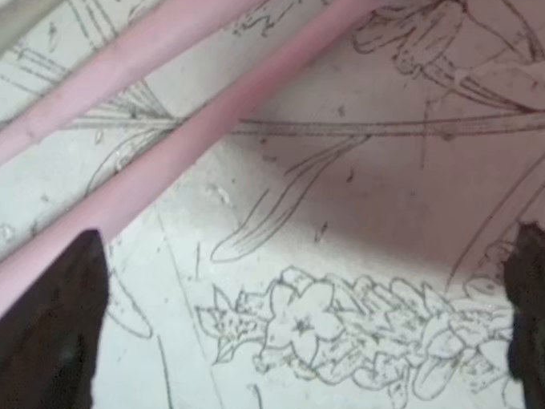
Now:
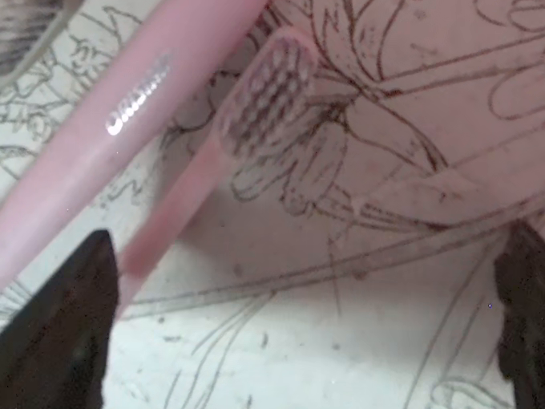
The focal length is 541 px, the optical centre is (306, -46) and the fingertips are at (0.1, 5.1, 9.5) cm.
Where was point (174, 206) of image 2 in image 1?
[305, 41]
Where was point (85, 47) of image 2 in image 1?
out of view
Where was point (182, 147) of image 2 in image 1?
out of view
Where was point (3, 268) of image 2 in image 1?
[146, 60]
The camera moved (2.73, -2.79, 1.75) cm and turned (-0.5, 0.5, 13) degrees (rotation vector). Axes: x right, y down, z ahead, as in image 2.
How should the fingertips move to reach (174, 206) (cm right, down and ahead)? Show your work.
Match in image 1: (305, 41)
Lens distortion: small
Corrected for the turn = (305, 41) rotated by (0.5, -0.5, -13) degrees = (319, 35)
Shift in y = 35 − 206 = -171 px
Pixels from centre = 35 − (-46) = 81 px
Depth = (focal length × move down − pixels from centre × move ahead) ÷ shift = (541 × (-2.79) − 81 × 1.75) ÷ (-171) = (-1509.39 − 141.75) ÷ (-171) = -1651.14 ÷ (-171) = 9.7 cm
Right of the camera ≈ -2.4 cm
Down from the camera ≈ 4.2 cm
Offset = (right, down, depth) − fingertips = (-2.4, 4.2, 9.7) − (0.1, 5.1, 9.5) = (-2.5, -0.9, 0.2) cm
Would the fingertips close on that exact spot? maybe
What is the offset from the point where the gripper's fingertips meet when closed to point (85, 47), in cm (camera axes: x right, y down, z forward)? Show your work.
Match in image 1: out of view, so can't triangulate
Depth by eye ≈ 10.6 cm
Right of the camera = (x − centre x) × depth ÷ focal length = (85 − 306) × 10.6 ÷ 541 = -4.3 cm
Down from the camera = (y − centre y) × depth ÷ focal length = (47 − (-46)) × 10.6 ÷ 541 = 1.8 cm
Offset = (right, down, depth) − fingertips = (-4.3, 1.8, 10.6) − (0.1, 5.1, 9.5) = (-4.4, -3.3, 1.1) cm
Would the fingertips close on that exact spot? no
